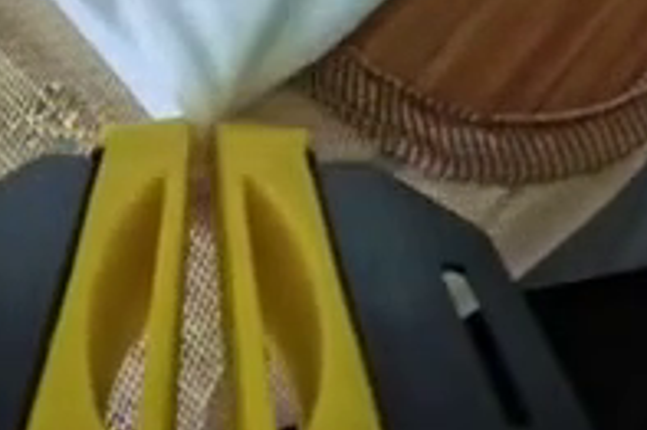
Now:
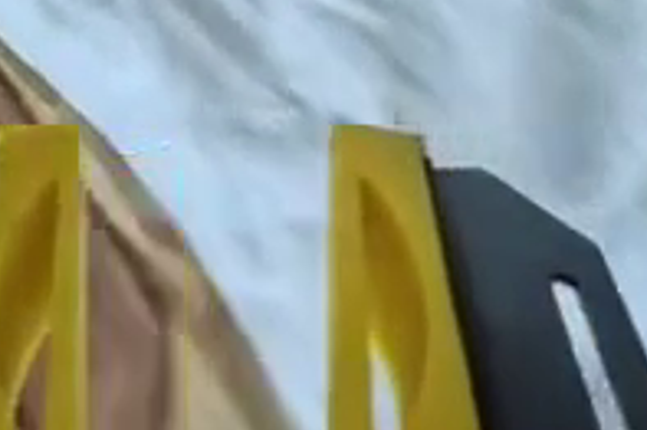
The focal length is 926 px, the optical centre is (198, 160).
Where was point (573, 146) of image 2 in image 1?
out of view
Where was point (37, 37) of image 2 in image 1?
out of view
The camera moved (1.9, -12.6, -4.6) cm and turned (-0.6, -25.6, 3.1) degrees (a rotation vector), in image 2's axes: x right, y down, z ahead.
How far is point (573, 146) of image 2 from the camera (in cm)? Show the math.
Same point in image 1: out of view, so can't triangulate
Depth by eye ≈ 23.6 cm
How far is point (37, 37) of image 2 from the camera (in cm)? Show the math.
Same point in image 1: out of view, so can't triangulate
Depth by eye ≈ 35.4 cm
